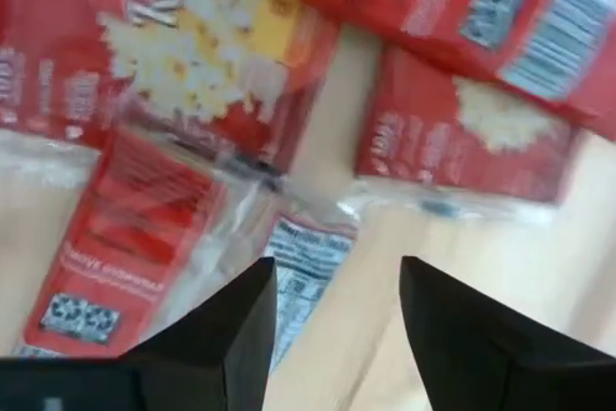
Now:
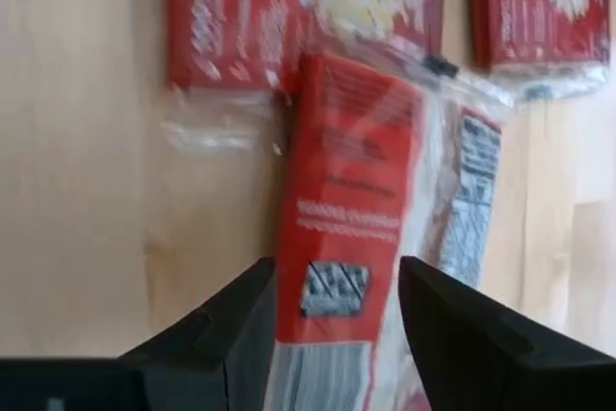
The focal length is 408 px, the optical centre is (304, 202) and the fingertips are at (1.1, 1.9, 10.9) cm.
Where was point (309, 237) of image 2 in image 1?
[62, 271]
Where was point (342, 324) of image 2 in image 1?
[84, 345]
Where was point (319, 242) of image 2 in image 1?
[68, 279]
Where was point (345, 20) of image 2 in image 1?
[161, 99]
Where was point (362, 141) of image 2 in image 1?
[133, 212]
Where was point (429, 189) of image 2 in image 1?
[207, 269]
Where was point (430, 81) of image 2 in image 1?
[239, 177]
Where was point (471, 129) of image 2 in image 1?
[288, 230]
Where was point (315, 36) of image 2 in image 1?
[123, 106]
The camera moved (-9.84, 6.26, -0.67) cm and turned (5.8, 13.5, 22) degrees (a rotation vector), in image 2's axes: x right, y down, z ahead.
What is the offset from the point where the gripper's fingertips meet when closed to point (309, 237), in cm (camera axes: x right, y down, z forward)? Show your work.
Match in image 1: (62, 271)
Lens distortion: small
With the camera's turn undone = (62, 271) rotated by (-5.8, -13.5, -22) degrees = (-36, 459)
Shift in x = -36 - 309 = -345 px
Pixels from centre = -36 - 304 = -340 px
Depth = (focal length * move right - pixels from centre * move ahead) / shift = (408 * (-9.84) - (-340) * (-0.67)) / (-345) = (-4014.72 - 227.8) / (-345) = -4242.52 / (-345) = 12.3 cm
Right of the camera = (x - centre x) * depth / focal length = (309 - 304) * 12.3 / 408 = 0.2 cm
Down from the camera = (y - centre y) * depth / focal length = (237 - 202) * 12.3 / 408 = 1.1 cm
From the fingertips = (right, down, depth) - fingertips = (0.2, 1.1, 12.3) - (1.1, 1.9, 10.9) = (-0.9, -0.8, 1.4) cm
Between the fingers? no
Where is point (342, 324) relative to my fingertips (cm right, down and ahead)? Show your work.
Match in image 1: (84, 345)
Lens distortion: small
With the camera's turn undone = (84, 345) rotated by (-5.8, -13.5, -22) degrees = (24, 531)
Shift in x = 24 - 342 = -318 px
Pixels from centre = 24 - 304 = -280 px
Depth = (focal length * move right - pixels from centre * move ahead) / shift = (408 * (-9.84) - (-280) * (-0.67)) / (-318) = (-4014.72 - 187.6) / (-318) = -4202.32 / (-318) = 13.2 cm
Right of the camera = (x - centre x) * depth / focal length = (342 - 304) * 13.2 / 408 = 1.2 cm
Down from the camera = (y - centre y) * depth / focal length = (324 - 202) * 13.2 / 408 = 3.9 cm
From the fingertips = (right, down, depth) - fingertips = (1.2, 3.9, 13.2) - (1.1, 1.9, 10.9) = (0.1, 2.0, 2.3) cm
Between the fingers? no
